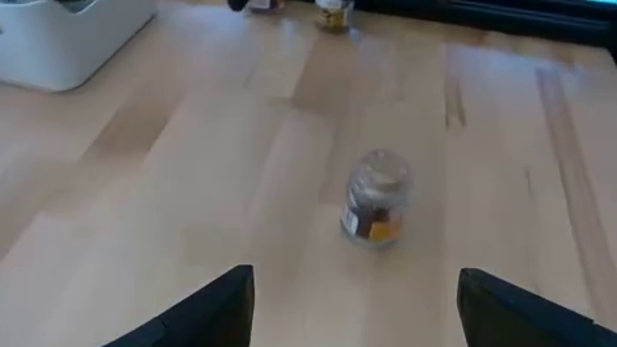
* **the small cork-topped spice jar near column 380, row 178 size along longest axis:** 0.064 m
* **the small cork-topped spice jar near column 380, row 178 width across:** 0.037 m
